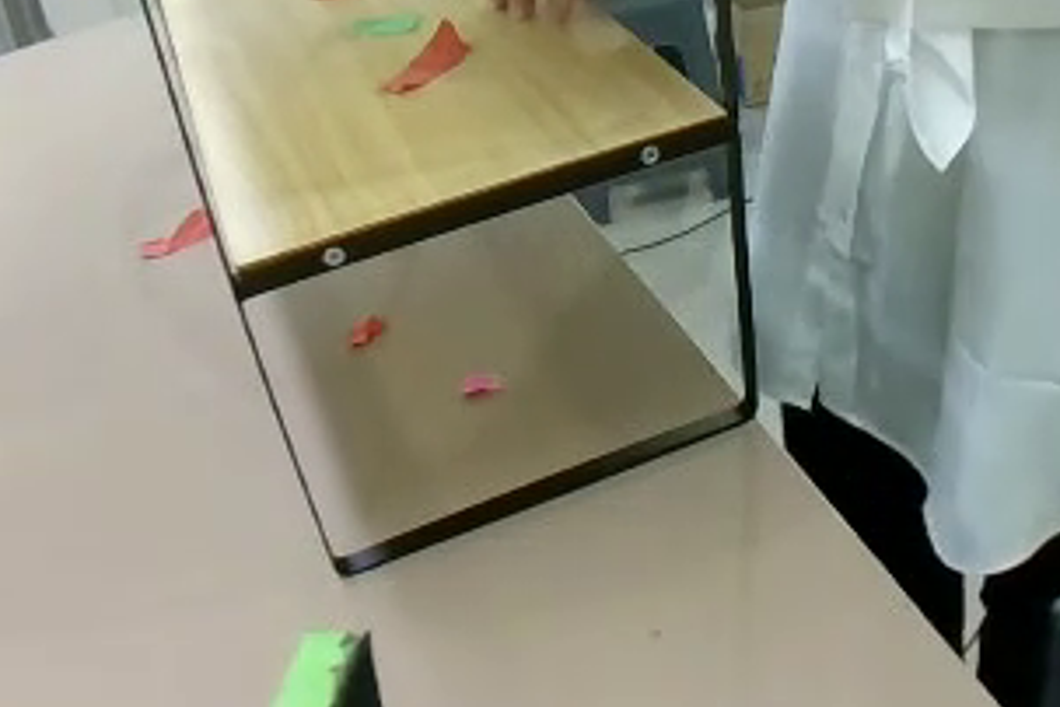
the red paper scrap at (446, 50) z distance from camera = 57 centimeters.
